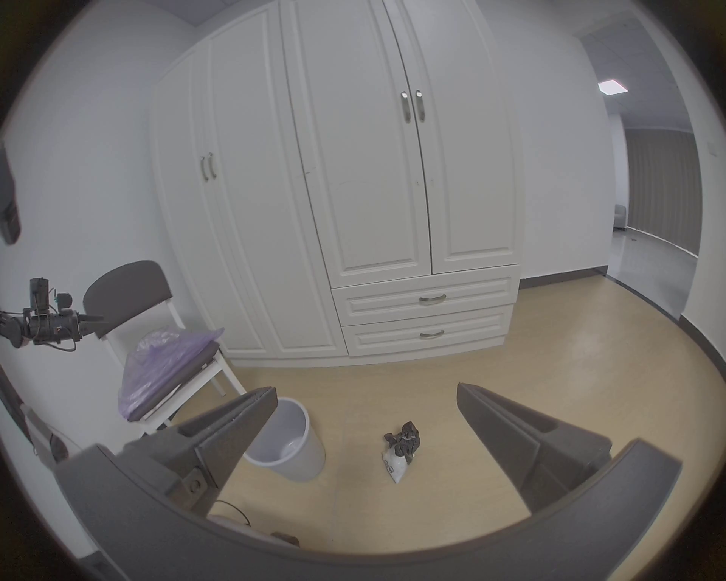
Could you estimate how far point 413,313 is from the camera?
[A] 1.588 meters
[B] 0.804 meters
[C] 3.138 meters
B
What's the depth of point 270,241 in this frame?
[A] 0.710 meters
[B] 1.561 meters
A
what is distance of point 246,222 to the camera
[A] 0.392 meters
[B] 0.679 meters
B
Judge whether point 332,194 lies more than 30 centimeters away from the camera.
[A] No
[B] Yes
B
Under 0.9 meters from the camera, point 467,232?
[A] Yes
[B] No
A
